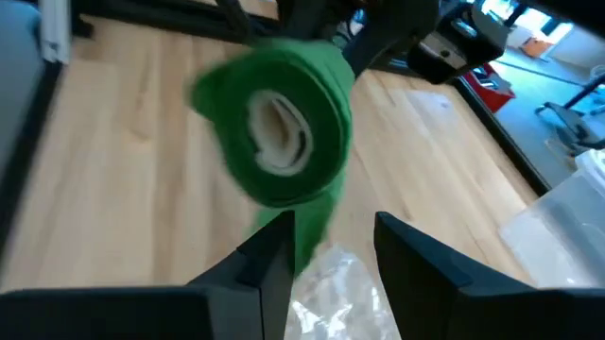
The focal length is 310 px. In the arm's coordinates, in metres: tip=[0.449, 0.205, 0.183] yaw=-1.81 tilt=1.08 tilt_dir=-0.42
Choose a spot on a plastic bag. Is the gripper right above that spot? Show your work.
Plastic bag: at (338, 311)
Where the gripper would land: (244, 335)
Error right in the picture ≈ 0.087 m
Error up in the picture ≈ 0.027 m
Picture right, in the arm's axes = (cos(yaw), sin(yaw)) = (cos(-1.81), sin(-1.81)) = (-0.237, -0.972)
Picture up, in the arm's axes = (-sin(yaw), cos(yaw)) = (0.972, -0.237)
Move = error right * picture right + error up * picture up = 0.087 * (-0.237, -0.972) + 0.027 * (0.972, -0.237) = (0.006, -0.091) m
New position = tip + move = (0.449, 0.205) + (0.006, -0.091) = (0.455, 0.114) m
Distance to move = sqrt(0.006^2 + (-0.091)^2) = 0.091 m
Lined up (within 0.02 m)? 0.091 >= 0.02, so no
